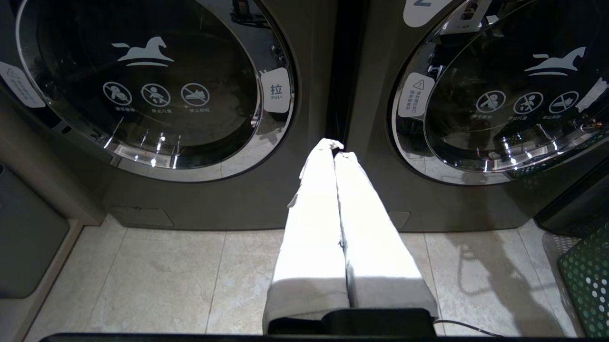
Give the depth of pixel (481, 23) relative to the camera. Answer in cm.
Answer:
49 centimetres
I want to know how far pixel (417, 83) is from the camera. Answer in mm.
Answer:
579 millimetres
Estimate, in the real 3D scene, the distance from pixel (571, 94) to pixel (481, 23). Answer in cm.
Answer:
29 centimetres
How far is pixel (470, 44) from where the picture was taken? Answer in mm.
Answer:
520 millimetres
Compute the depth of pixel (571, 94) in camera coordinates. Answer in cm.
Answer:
61 centimetres
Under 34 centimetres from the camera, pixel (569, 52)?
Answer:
no
